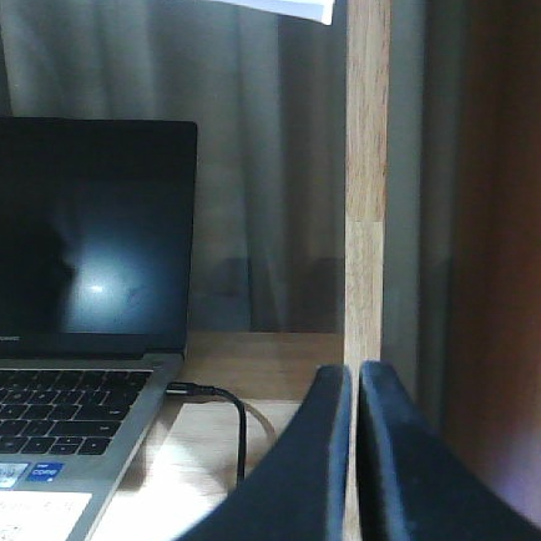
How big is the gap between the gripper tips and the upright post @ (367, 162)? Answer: 16.7 cm
